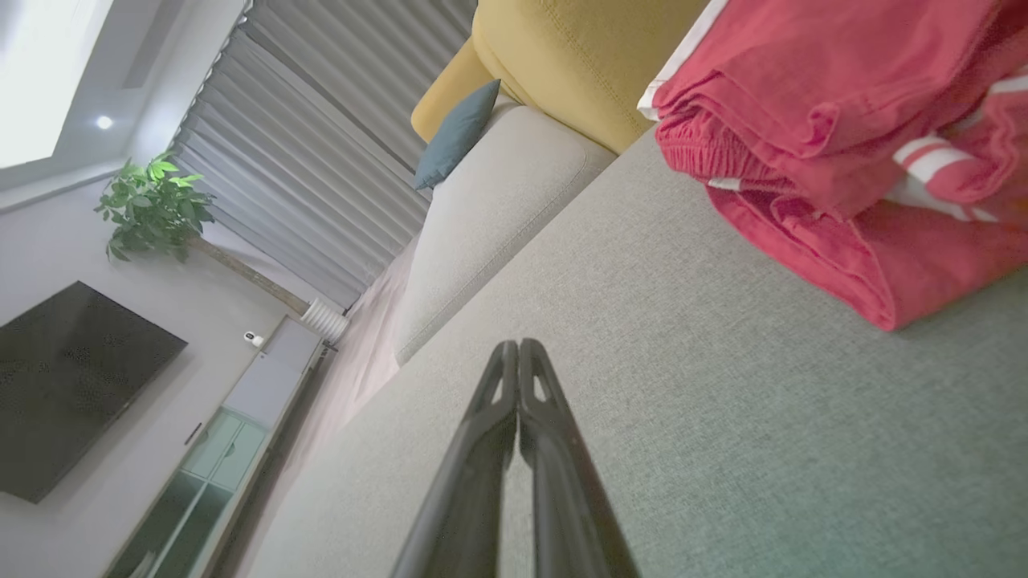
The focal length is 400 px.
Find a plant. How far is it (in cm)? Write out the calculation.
Pixel: (152, 205)
Endpoints: (119, 259), (180, 174)
Apparent size = sqrt((180 - 119)^2 + (259 - 174)^2) = 105 px
Physical size: about 78.0 cm
Distance = focal length * physical size / apparent size = 400 * 78.0 / 105 = 297.1 cm
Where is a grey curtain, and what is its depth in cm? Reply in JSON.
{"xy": [321, 144], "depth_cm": 346.2}
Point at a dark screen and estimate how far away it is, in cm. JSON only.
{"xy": [73, 385], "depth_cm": 200.0}
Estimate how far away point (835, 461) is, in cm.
13.7
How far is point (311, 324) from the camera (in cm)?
332.1
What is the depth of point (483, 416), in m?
0.08
